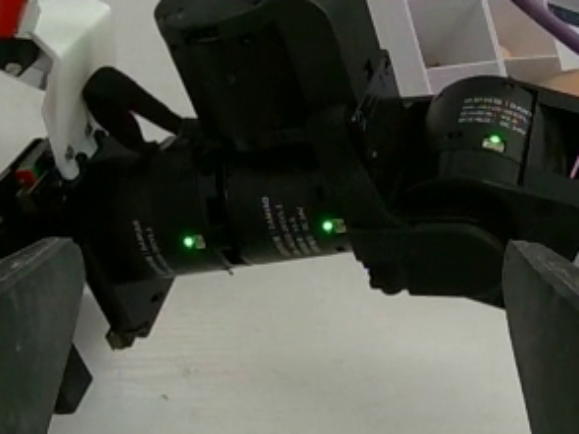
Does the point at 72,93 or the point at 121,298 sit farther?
the point at 121,298

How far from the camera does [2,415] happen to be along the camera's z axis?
0.118 metres

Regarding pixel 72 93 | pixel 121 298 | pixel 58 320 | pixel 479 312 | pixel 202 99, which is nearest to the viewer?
pixel 58 320

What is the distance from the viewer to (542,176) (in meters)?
0.255

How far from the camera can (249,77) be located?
264 millimetres

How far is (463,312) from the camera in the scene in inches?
22.71

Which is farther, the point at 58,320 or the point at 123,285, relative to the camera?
the point at 123,285

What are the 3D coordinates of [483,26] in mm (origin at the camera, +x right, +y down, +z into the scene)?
(160, -158, 627)

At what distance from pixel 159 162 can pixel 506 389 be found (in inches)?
13.75

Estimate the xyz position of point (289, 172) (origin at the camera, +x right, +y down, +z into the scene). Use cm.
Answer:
(0.0, -1.7, 29.1)

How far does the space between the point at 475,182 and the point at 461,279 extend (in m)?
0.036

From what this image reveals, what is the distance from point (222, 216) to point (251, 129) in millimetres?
43

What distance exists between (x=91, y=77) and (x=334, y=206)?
0.365ft

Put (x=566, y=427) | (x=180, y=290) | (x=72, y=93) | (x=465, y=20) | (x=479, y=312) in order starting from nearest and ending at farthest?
(x=566, y=427), (x=72, y=93), (x=180, y=290), (x=479, y=312), (x=465, y=20)

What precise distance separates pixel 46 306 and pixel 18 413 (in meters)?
0.019

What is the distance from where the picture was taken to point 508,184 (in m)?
0.251

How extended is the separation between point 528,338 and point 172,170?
20.0 centimetres

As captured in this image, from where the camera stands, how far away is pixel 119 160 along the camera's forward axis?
322 millimetres

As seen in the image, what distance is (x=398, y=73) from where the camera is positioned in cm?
58.4

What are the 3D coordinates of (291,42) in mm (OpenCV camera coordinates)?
(1, -58, 253)

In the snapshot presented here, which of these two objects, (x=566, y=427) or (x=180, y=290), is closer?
(x=566, y=427)

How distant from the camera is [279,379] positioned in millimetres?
474

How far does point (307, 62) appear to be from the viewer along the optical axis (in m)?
0.257
